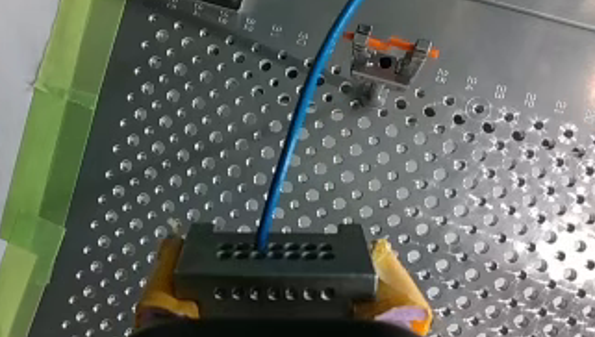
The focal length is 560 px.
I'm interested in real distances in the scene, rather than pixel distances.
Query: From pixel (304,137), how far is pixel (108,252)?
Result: 17.1 centimeters.
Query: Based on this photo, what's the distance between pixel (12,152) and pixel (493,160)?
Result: 35.4 centimeters.
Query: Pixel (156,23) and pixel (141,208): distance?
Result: 13.7 centimeters.
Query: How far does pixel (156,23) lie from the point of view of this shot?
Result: 40.9 centimeters.
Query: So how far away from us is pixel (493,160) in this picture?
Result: 39.0 centimeters.
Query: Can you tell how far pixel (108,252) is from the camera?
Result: 41.2 centimeters.
